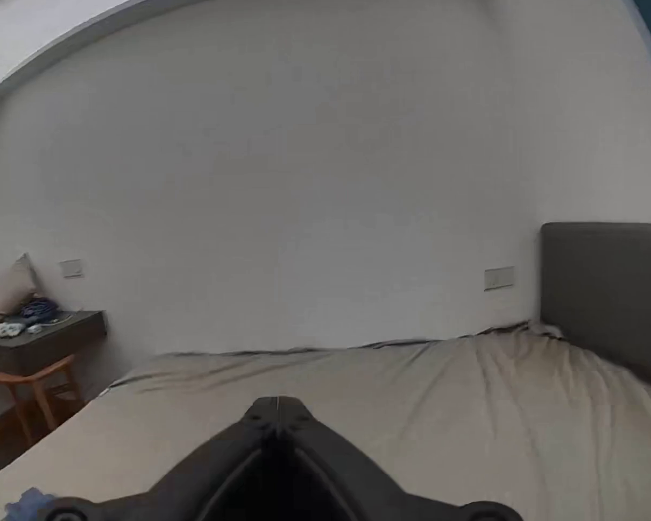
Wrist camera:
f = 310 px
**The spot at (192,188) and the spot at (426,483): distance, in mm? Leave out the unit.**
1357

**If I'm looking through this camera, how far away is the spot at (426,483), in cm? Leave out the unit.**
52

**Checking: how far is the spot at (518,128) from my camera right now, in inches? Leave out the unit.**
49

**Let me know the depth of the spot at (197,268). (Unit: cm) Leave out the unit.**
129

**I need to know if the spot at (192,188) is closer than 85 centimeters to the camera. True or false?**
False

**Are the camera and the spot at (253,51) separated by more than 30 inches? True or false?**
True

